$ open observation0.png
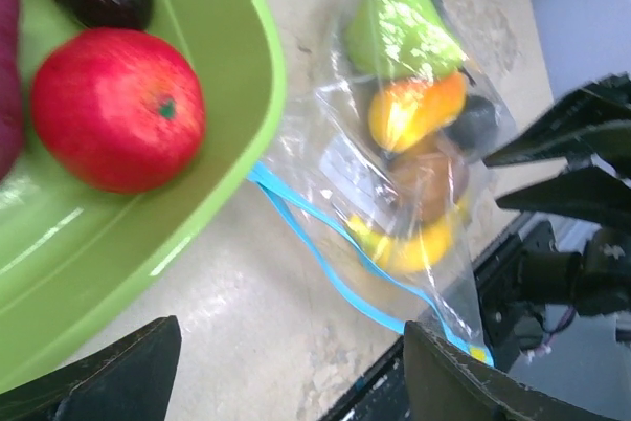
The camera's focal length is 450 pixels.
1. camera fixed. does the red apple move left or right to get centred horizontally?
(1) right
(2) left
1
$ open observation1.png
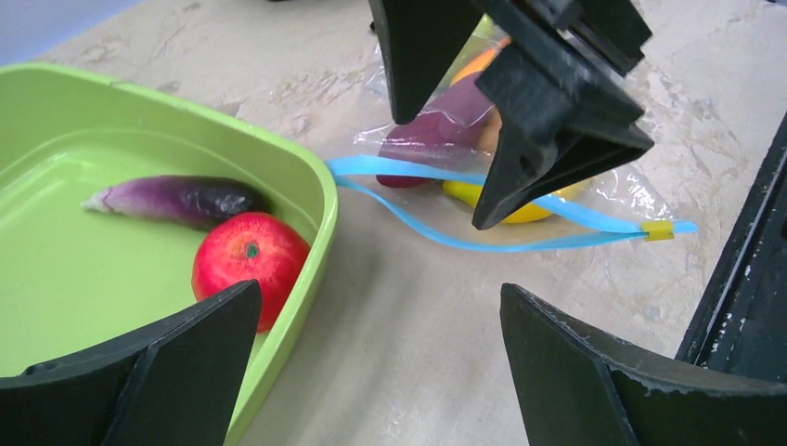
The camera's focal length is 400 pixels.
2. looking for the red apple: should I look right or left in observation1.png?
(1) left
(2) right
1
